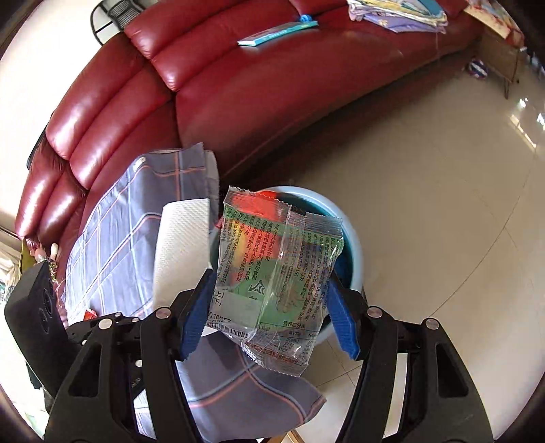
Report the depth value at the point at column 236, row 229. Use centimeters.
11.1
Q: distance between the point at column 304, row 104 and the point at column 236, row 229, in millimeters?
448
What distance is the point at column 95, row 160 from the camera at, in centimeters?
74.4
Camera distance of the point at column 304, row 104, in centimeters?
44.3
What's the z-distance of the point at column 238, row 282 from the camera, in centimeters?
10.6
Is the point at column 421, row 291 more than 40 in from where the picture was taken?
No.
